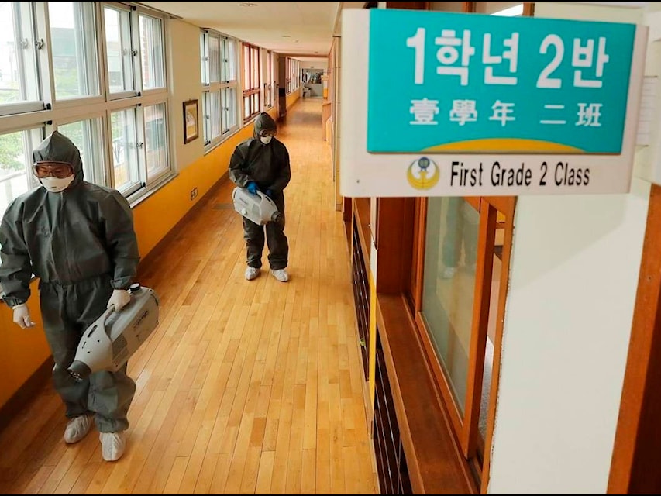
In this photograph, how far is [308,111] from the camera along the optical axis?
2055 centimetres

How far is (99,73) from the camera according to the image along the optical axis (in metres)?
3.76

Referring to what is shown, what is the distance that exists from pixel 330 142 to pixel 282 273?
602cm

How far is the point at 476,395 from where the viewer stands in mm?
1429

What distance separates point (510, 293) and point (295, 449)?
3.02ft

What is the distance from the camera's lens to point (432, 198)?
7.04 feet

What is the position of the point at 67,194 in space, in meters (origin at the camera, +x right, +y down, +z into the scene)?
(-0.96, -0.19, 2.12)

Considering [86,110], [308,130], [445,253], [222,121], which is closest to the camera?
[445,253]

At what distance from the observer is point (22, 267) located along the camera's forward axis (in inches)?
85.7

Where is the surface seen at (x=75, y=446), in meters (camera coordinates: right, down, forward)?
(-0.68, 0.53, 1.56)

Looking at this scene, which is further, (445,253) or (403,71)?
(445,253)

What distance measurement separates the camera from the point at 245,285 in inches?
175

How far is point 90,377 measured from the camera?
88.3 inches

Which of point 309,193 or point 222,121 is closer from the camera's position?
point 309,193

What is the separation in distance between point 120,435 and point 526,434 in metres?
1.38

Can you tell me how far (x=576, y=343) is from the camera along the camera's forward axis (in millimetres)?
924

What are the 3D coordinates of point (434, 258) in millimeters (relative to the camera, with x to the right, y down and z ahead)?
(370, 37, 2117)

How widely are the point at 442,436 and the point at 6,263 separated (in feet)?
5.48

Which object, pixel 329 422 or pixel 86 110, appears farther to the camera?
pixel 86 110

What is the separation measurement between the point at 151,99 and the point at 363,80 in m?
4.72

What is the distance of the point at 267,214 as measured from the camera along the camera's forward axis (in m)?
4.28

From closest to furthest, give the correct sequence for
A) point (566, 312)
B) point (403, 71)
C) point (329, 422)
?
point (403, 71)
point (566, 312)
point (329, 422)

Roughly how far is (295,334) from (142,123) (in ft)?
7.78
